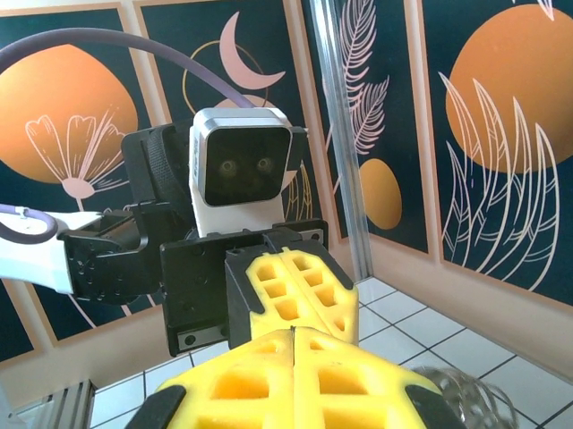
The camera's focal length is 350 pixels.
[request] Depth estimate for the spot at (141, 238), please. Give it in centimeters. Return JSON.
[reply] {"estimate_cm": 26.0}
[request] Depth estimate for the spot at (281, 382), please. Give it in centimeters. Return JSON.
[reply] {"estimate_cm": 6.5}
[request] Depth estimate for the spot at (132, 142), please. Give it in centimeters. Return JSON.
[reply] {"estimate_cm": 25.0}
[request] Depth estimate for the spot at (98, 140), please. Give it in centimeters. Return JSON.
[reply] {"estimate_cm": 69.6}
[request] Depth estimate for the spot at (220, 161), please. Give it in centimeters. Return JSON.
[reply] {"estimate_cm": 16.0}
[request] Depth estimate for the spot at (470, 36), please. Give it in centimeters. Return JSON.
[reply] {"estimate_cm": 53.1}
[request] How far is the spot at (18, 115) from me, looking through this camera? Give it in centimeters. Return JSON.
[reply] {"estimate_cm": 63.7}
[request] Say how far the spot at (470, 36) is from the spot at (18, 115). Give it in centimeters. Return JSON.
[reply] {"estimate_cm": 77.9}
